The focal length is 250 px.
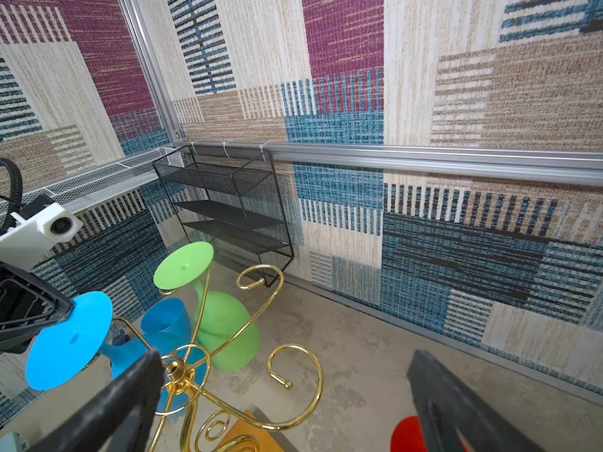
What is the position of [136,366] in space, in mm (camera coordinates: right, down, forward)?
(-55, 44, 82)

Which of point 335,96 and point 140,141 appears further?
point 140,141

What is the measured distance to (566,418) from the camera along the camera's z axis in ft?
1.449

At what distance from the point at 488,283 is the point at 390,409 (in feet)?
0.934

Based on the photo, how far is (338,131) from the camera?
19.87 inches

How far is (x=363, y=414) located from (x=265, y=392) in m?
0.192

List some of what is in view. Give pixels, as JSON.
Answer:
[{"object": "green plastic wine glass", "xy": [227, 324]}]

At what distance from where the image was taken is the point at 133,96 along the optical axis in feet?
2.219

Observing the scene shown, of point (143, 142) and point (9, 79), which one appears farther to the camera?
point (143, 142)

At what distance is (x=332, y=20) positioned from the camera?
1.345 ft

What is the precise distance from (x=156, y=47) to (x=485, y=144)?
2.584 ft

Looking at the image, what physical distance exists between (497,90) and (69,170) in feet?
2.841

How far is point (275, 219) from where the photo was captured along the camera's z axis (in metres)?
0.689

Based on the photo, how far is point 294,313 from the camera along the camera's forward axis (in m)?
0.673

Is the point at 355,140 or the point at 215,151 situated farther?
the point at 215,151

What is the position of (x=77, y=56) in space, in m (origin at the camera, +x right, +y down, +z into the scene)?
(-0.528, -0.372, 0.562)

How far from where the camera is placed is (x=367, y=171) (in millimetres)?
519

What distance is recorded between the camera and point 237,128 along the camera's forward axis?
63.9 centimetres
